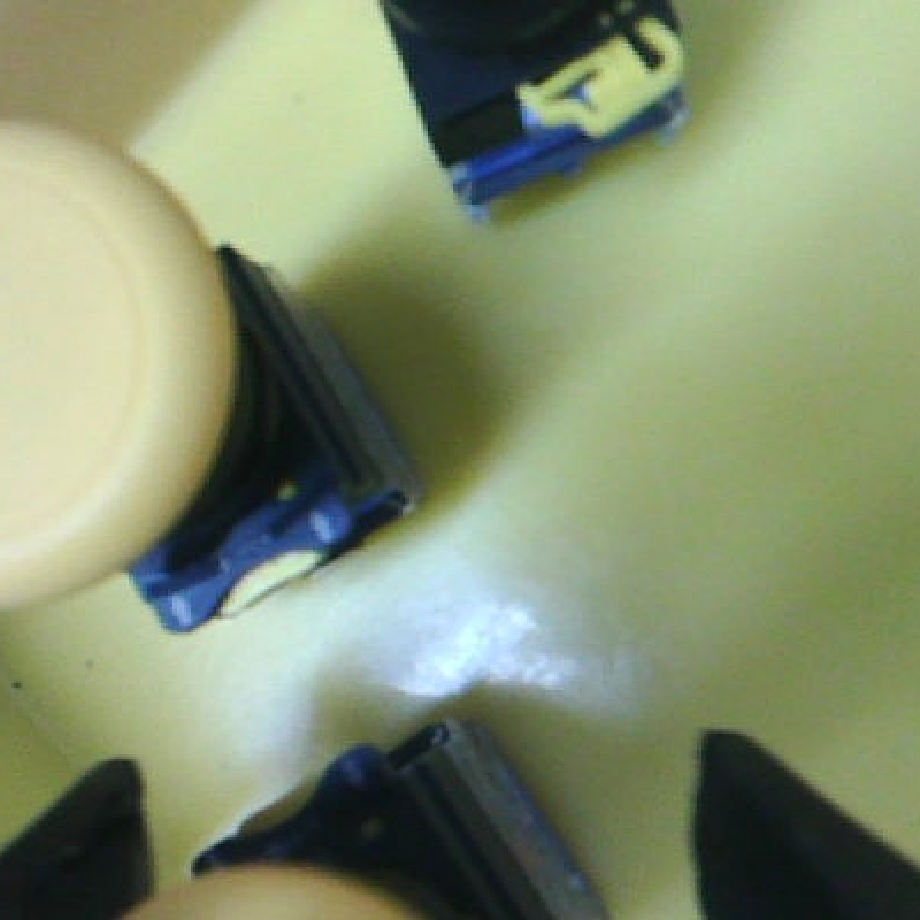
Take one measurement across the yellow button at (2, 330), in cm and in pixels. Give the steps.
Actual size ≈ 3.8 cm
Edges: (2, 123), (2, 606)
Size in pixels = 606 - 123 = 483 px
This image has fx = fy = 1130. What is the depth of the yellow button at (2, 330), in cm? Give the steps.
Depth = focal length * actual size / size in pixels = 1130 * 3.8 / 483 = 8.9 cm
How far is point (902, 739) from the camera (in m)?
0.144
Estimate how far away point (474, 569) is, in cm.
15.7
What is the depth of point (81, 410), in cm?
8.6
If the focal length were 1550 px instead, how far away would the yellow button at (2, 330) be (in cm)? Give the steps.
Depth = focal length * actual size / size in pixels = 1550 * 3.8 / 483 = 12.2 cm
